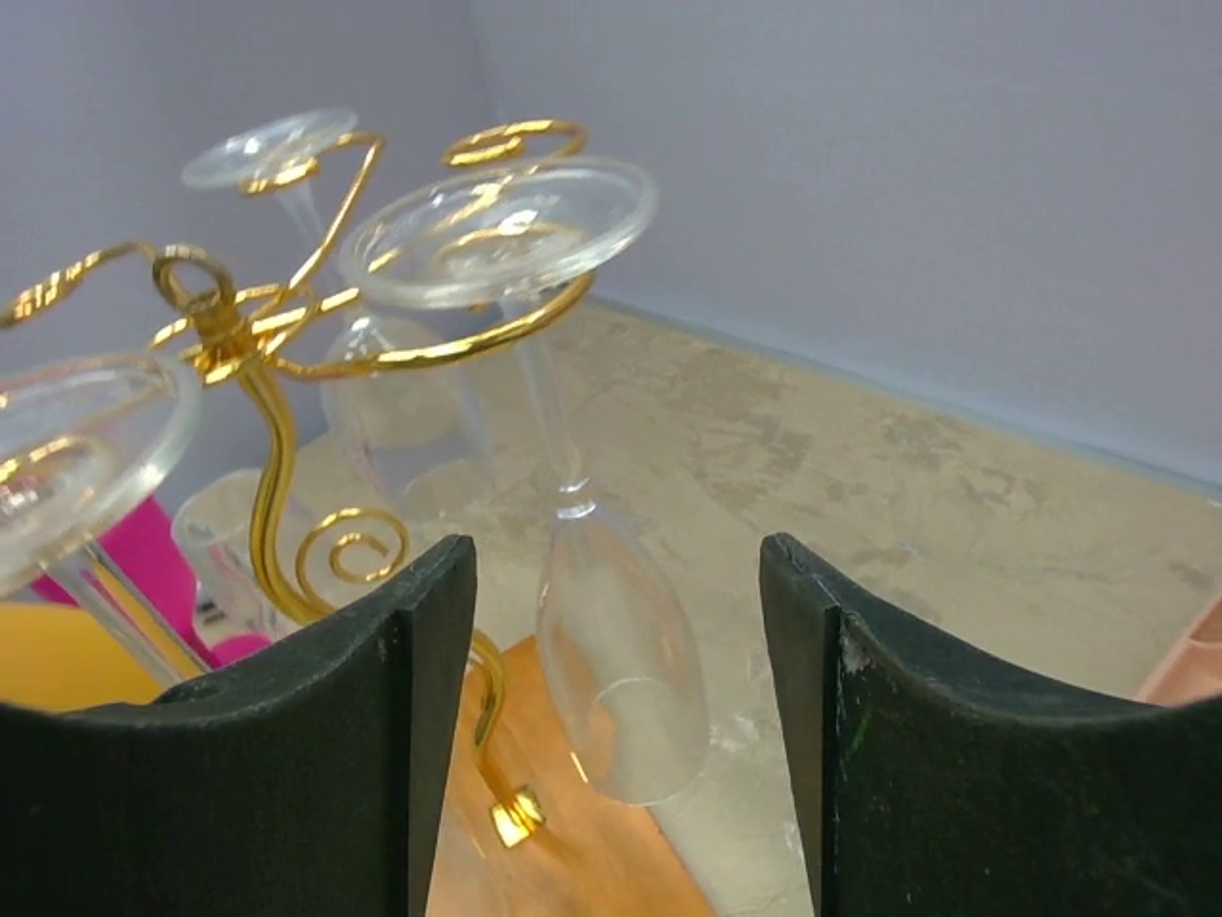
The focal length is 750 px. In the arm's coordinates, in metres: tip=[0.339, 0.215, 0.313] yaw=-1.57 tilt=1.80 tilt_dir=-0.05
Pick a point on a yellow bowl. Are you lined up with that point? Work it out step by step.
Yellow bowl: at (62, 663)
Where the gripper would land if it went straight down: below the image
Offset right in the image ~ -0.199 m
Offset up in the image ~ 0.045 m
Image right, in the arm's axes = (cos(yaw), sin(yaw)) = (cos(-1.57), sin(-1.57)) = (0.001, -1.000)
Image up, in the arm's axes = (-sin(yaw), cos(yaw)) = (1.000, 0.001)
Move = offset right * image right + offset up * image up = -0.199 * (0.001, -1.000) + 0.045 * (1.000, 0.001) = (0.045, 0.199) m
Goal = tip + move = (0.339, 0.215) + (0.045, 0.199) = (0.384, 0.414) m
Distance to move = sqrt(0.045**2 + 0.199**2) = 0.204 m
Lined up (within 0.02 m)? 0.204 >= 0.02, so no
